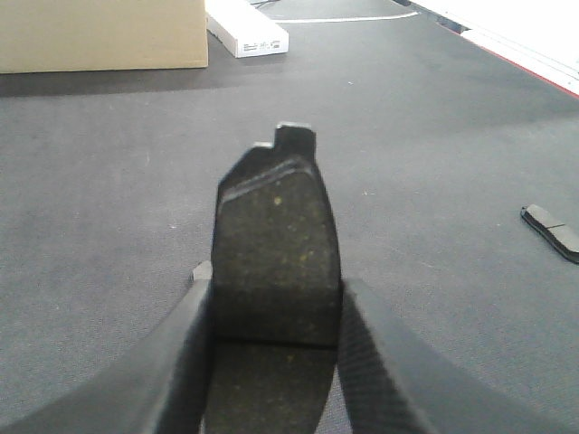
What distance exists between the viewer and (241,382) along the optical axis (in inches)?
4.71

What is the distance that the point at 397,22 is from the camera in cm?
138.5

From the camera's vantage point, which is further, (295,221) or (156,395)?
(295,221)

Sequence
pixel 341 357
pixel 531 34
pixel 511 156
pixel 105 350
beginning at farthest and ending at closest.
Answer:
pixel 531 34 > pixel 511 156 > pixel 105 350 > pixel 341 357

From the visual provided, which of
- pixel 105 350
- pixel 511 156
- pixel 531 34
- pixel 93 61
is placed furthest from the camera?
pixel 531 34

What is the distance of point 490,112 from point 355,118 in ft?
0.919

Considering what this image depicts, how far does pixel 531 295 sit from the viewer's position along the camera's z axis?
19.74 inches

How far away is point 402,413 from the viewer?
0.223 ft

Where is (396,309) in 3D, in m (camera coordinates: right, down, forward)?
(0.127, 0.119, 0.475)

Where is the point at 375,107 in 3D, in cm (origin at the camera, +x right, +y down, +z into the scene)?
(19.6, -17.8, 88.4)

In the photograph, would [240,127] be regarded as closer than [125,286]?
No

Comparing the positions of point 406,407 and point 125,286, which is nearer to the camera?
point 406,407

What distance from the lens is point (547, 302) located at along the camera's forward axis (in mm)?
494

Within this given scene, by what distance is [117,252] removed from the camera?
0.528m

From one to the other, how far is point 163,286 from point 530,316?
394 millimetres

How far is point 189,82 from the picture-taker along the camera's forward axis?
3.085 ft

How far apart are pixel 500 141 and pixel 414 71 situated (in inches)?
13.09

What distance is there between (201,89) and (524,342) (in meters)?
0.712

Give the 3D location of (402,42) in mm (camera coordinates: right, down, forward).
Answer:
(341, -420, 1220)

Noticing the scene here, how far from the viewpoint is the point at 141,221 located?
22.56 inches

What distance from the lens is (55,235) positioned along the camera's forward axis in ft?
1.797

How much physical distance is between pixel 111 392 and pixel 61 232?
53.4 centimetres

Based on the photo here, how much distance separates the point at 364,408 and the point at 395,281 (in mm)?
438
